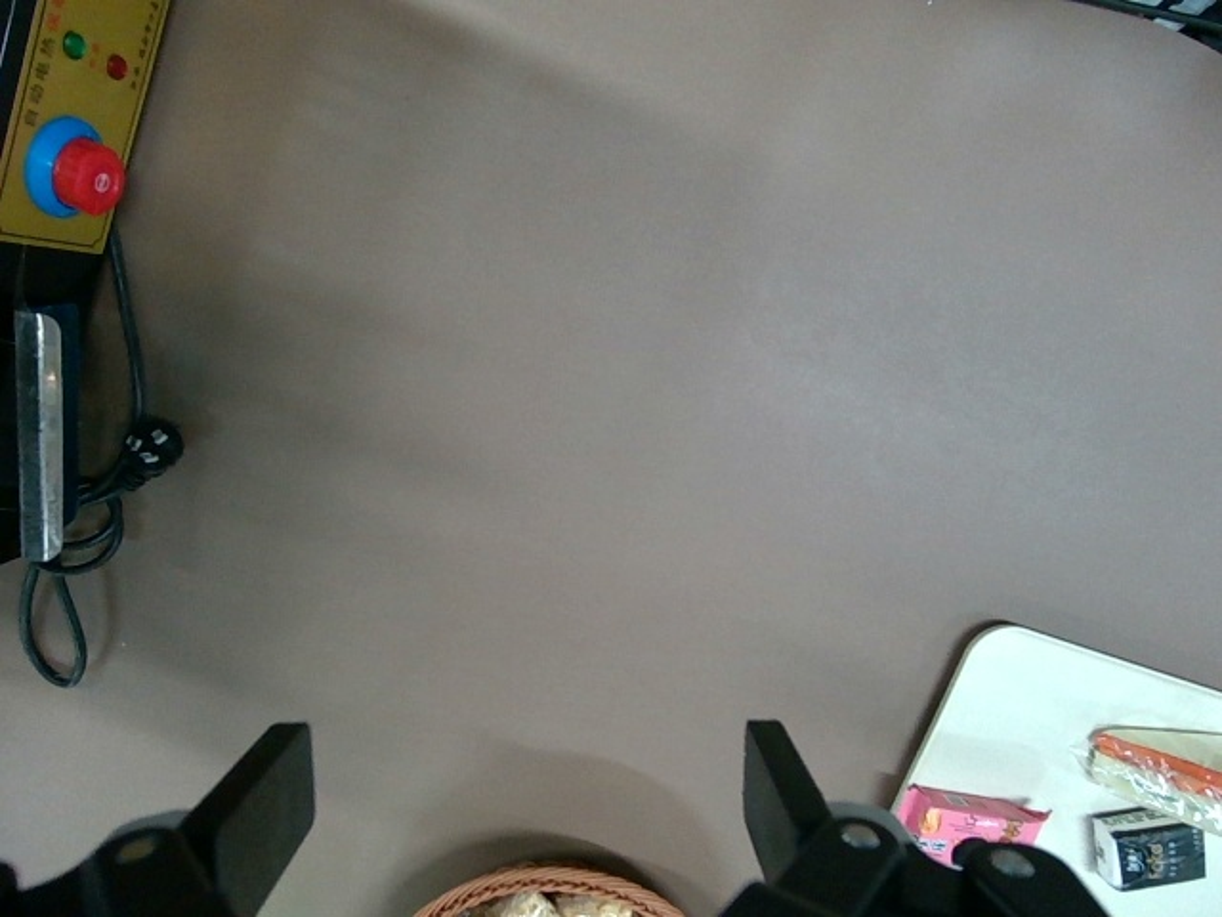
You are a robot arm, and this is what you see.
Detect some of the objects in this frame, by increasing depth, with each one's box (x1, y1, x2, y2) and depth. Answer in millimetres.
1. yellow control box: [0, 0, 170, 252], 446 mm
2. clear plastic food package: [1086, 728, 1222, 835], 530 mm
3. brown wicker basket: [414, 864, 684, 917], 544 mm
4. pink snack box: [897, 785, 1050, 865], 552 mm
5. white tray: [901, 625, 1222, 917], 557 mm

